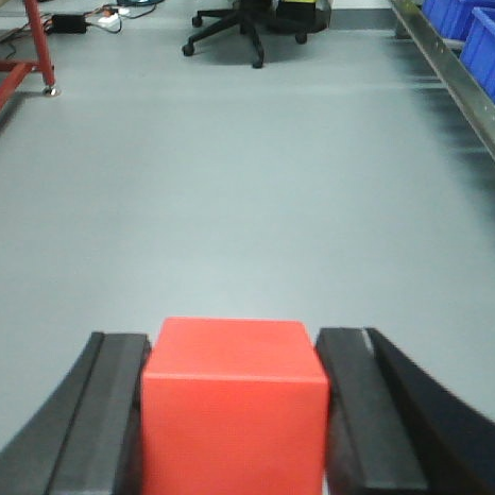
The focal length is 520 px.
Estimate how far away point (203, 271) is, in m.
1.52
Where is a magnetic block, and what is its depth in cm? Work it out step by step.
Pixel: (235, 389)
Edge pixels: (142, 406), (327, 406)
Size in the image = 327 − 142 = 185 px
Real size ≈ 3.5 cm
Distance from the camera = focal length × real size ÷ size in the image = 520 × 3.5 ÷ 185 = 9.8 cm
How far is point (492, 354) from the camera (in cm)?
129.6
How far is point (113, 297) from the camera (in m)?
1.45
